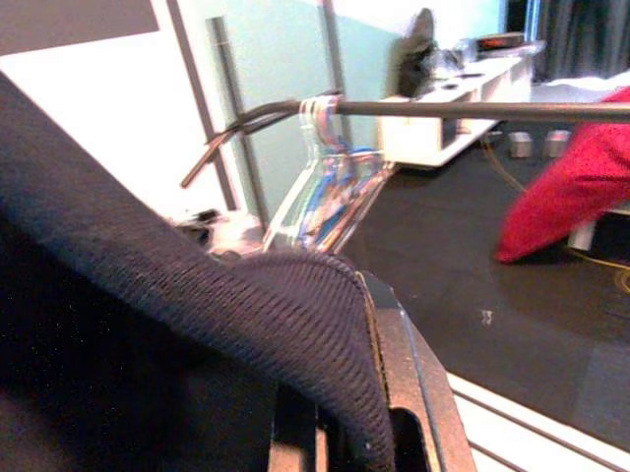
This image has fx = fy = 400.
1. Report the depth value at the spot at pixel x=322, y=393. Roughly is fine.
0.06 metres
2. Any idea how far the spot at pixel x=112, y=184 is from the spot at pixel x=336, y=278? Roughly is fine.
0.04 metres
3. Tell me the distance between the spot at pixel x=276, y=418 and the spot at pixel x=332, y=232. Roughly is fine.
0.49 metres
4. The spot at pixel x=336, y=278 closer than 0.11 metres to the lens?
yes
